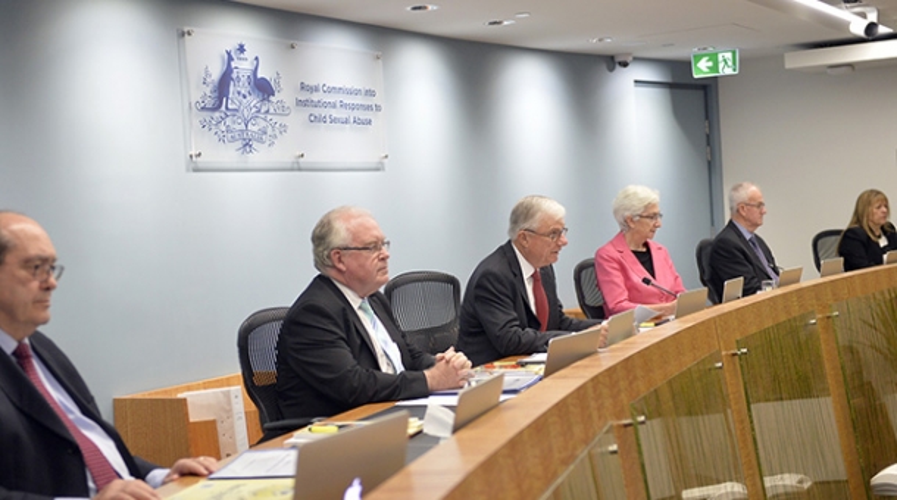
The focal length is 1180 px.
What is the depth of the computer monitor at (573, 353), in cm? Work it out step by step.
Opposite edges: (546, 359), (604, 330)
True size ≈ 16.9 cm
Size in pixels = √((604 − 546)² + (359 − 330)²) = 65 px
Depth = focal length × true size ÷ size in pixels = 1180 × 16.9 ÷ 65 = 306.8 cm
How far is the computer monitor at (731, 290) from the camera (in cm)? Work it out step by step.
Opposite edges: (743, 277), (723, 303)
True size ≈ 14.2 cm
Size in pixels = √((743 − 723)² + (303 − 277)²) = 33 px
Depth = focal length × true size ÷ size in pixels = 1180 × 14.2 ÷ 33 = 507.8 cm
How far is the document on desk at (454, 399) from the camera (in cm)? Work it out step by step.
Opposite edges: (400, 401), (508, 399)
True size ≈ 32.2 cm
Size in pixels = √((508 − 400)² + (401 − 399)²) = 108 px
Depth = focal length × true size ÷ size in pixels = 1180 × 32.2 ÷ 108 = 351.8 cm
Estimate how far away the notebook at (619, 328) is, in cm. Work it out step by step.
Opposite edges: (605, 342), (636, 330)
True size ≈ 10.3 cm
Size in pixels = √((636 − 605)² + (342 − 330)²) = 33 px
Depth = focal length × true size ÷ size in pixels = 1180 × 10.3 ÷ 33 = 368.3 cm
